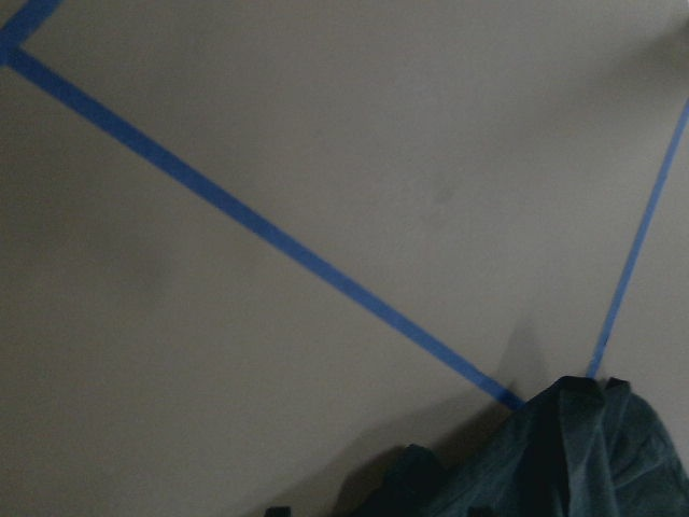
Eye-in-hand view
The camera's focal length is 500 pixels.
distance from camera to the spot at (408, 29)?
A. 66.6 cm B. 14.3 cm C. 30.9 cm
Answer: C
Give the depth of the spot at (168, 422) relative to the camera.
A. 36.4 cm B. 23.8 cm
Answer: B
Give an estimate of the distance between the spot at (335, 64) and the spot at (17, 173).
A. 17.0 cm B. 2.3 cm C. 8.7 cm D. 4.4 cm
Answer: A
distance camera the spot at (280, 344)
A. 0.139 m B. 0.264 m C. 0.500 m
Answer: B
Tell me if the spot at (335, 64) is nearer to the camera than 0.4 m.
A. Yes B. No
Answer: A
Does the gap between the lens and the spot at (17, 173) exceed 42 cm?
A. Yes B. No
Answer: B
